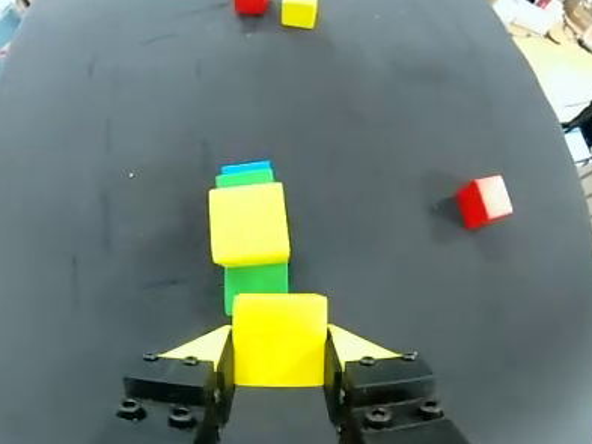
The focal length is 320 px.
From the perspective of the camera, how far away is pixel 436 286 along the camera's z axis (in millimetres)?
212

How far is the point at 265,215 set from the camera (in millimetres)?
127

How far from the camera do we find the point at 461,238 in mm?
222

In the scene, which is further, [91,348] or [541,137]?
[541,137]

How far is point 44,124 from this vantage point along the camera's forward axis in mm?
228

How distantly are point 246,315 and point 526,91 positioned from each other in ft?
1.216

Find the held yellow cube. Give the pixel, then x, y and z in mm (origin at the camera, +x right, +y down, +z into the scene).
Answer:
(279,327), at (-5, 36, 103)

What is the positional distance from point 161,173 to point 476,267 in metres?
0.253

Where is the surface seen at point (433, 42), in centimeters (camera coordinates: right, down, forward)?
(14.7, -18.5, 27.2)

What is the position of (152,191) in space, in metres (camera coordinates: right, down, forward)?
(-0.106, -0.022, 0.218)

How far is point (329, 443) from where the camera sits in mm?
182

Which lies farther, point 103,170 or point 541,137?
point 541,137

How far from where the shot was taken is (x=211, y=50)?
0.253 metres

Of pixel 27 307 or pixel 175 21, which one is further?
pixel 175 21

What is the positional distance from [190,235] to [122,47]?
21.8 centimetres

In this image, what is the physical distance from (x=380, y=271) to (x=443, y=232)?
0.197 ft

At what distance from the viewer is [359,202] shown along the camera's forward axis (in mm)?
224

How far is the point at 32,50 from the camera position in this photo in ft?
0.834
